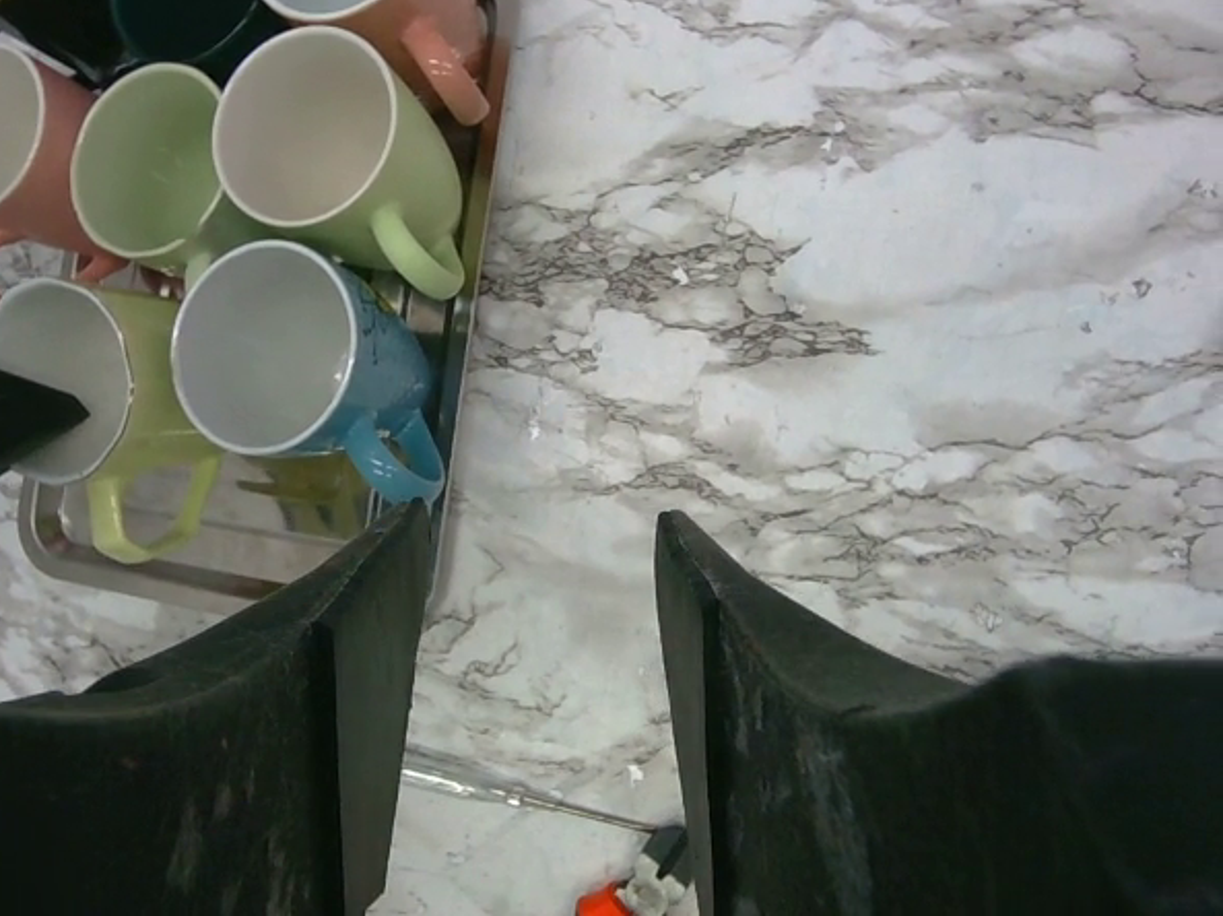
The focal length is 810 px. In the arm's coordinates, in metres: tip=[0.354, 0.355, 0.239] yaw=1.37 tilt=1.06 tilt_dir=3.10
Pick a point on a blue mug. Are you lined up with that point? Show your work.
Blue mug: at (275, 368)
Going straight down, the gripper lands at: (698, 549)
Offset right in the picture ≈ -0.177 m
Offset up in the picture ≈ 0.082 m
Picture right, in the arm's axes = (cos(yaw), sin(yaw)) = (cos(1.37), sin(1.37)) = (0.199, 0.980)
Picture up, in the arm's axes = (-sin(yaw), cos(yaw)) = (-0.980, 0.199)
Move = offset right · picture right + offset up · picture up = -0.177 · (0.199, 0.980) + 0.082 · (-0.980, 0.199) = (-0.116, -0.157) m
New position = tip + move = (0.354, 0.355) + (-0.116, -0.157) = (0.238, 0.198) m
Distance to move = √((-0.116)² + (-0.157)²) = 0.195 m
Lined up (within 0.02 m)? 0.195 ≥ 0.02, so no
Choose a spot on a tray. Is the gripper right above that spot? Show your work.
Tray: at (291, 510)
Going straight down, the gripper lands at: (698, 549)
Offset right in the picture ≈ -0.207 m
Offset up in the picture ≈ 0.023 m
Picture right, in the arm's axes = (cos(yaw), sin(yaw)) = (cos(1.37), sin(1.37)) = (0.199, 0.980)
Picture up, in the arm's axes = (-sin(yaw), cos(yaw)) = (-0.980, 0.199)
Move = offset right · picture right + offset up · picture up = -0.207 · (0.199, 0.980) + 0.023 · (-0.980, 0.199) = (-0.064, -0.198) m
New position = tip + move = (0.354, 0.355) + (-0.064, -0.198) = (0.290, 0.157) m
Distance to move = √((-0.064)² + (-0.198)²) = 0.208 m
Lined up (within 0.02 m)? 0.208 ≥ 0.02, so no
